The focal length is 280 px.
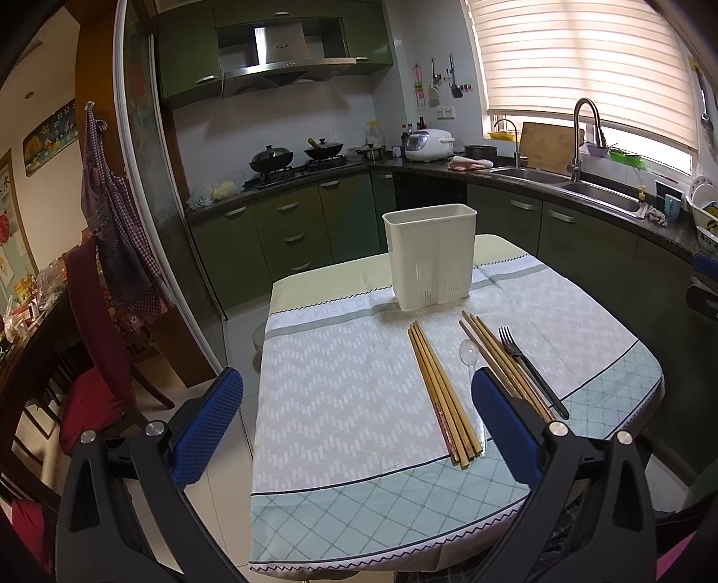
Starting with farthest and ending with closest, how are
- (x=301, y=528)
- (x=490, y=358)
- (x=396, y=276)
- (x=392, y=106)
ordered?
(x=392, y=106), (x=396, y=276), (x=490, y=358), (x=301, y=528)

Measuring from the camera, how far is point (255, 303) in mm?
1869

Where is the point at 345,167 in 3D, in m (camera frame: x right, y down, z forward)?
(-0.076, -0.877, 1.770)

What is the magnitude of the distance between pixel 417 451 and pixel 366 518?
0.09 meters

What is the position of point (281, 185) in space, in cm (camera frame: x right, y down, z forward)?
(-47.3, -67.8, 159.1)

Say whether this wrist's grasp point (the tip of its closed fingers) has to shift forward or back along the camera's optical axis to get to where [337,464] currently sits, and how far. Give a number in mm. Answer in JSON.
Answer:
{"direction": "forward", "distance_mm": 124}

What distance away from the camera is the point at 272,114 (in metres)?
1.78

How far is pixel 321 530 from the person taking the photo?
19.0 cm

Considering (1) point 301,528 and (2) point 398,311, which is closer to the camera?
(1) point 301,528

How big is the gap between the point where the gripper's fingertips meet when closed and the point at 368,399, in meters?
0.22

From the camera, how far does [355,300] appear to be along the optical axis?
0.52 m

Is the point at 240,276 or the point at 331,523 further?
the point at 240,276

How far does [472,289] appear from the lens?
48.6cm

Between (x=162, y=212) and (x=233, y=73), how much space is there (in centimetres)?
103.1

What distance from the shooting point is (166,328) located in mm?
1096

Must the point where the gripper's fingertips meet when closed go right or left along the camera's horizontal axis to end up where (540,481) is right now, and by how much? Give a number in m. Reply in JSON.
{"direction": "right", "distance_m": 0.046}

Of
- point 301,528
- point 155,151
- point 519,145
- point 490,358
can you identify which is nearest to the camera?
point 301,528

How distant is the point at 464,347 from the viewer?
0.37 metres

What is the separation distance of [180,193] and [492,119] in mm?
2097

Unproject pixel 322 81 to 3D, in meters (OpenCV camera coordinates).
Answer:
(-0.287, -1.803, 1.822)

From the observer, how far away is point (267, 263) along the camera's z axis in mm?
1779

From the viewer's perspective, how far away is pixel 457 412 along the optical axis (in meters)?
0.28

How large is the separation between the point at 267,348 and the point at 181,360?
1118 millimetres

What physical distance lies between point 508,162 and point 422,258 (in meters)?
1.37

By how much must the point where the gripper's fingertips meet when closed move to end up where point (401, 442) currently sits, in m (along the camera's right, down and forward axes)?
(0.049, 0.127, 0.137)

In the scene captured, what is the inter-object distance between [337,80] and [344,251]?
155.4cm

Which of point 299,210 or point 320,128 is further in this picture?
point 320,128
